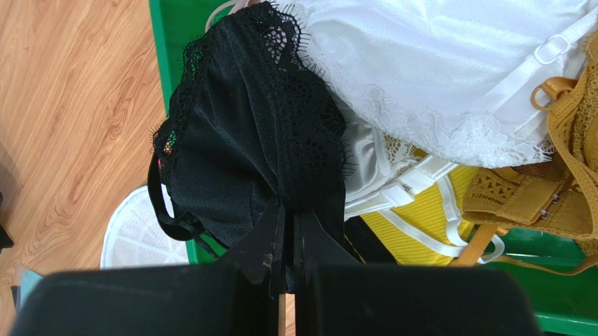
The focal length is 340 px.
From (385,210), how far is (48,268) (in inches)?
20.84

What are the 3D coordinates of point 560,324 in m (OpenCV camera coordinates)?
(0.145, 0.087, 0.187)

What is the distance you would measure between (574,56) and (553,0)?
26 mm

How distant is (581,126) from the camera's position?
0.148 meters

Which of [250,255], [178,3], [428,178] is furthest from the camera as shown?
[178,3]

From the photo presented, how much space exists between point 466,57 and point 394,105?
0.038 meters

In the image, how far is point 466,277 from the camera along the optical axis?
0.111 feet

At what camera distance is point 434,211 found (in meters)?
0.199

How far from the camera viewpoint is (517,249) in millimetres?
241

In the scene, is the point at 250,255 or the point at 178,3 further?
the point at 178,3

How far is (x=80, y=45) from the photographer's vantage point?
382 millimetres

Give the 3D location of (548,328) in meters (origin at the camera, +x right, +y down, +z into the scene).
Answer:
(0.141, 0.091, 0.190)

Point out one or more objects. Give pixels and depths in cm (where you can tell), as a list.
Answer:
- green bin (169,13): 26.0 cm
- black garment (254,138)

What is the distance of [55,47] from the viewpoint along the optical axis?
400 millimetres

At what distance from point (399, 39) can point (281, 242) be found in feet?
0.366

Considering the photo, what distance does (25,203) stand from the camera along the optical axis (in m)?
0.489

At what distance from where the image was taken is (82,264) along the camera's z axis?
0.461 metres

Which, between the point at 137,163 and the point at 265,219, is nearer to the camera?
the point at 265,219
